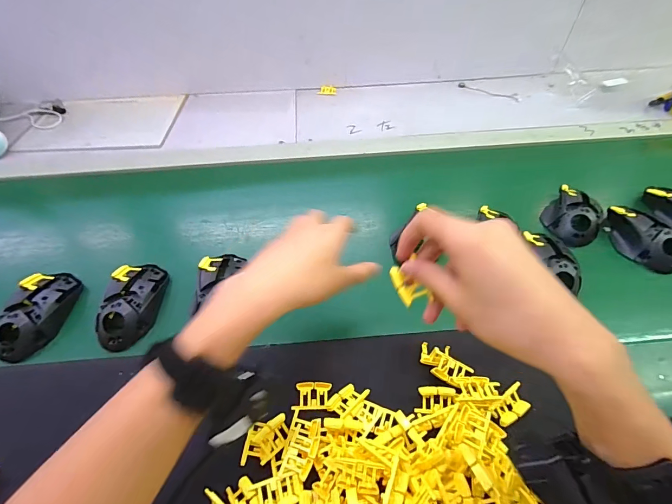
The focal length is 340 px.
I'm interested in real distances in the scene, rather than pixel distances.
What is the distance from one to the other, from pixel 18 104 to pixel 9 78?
0.053m

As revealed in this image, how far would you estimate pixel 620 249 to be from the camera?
49.1 centimetres

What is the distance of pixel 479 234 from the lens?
0.771ft

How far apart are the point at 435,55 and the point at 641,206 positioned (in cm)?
51.7

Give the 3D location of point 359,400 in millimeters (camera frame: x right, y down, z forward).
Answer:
(23, 148, 342)

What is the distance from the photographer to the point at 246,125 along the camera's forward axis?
72.2 centimetres

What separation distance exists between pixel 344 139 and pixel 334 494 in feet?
1.937

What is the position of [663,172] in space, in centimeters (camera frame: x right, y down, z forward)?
(75.7, -18.5, 79.4)

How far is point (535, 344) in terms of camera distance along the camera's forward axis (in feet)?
0.702

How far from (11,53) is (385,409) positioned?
106.2 centimetres

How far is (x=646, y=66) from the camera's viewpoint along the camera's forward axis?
31.66 inches

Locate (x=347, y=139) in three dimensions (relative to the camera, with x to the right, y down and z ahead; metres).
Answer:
(0.022, -0.226, 0.690)

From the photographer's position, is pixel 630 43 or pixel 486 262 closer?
pixel 486 262

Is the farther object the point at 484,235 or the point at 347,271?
the point at 347,271

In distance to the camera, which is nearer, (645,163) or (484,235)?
(484,235)

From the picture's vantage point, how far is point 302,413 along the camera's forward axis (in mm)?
346

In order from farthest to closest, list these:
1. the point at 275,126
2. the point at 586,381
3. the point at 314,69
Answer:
the point at 314,69
the point at 275,126
the point at 586,381

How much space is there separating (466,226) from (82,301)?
0.493m

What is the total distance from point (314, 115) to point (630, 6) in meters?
0.779

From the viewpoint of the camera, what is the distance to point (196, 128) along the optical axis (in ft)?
2.347

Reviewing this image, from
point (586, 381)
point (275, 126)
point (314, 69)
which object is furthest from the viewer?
point (314, 69)

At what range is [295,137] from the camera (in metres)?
0.700

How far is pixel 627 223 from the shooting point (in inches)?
19.53
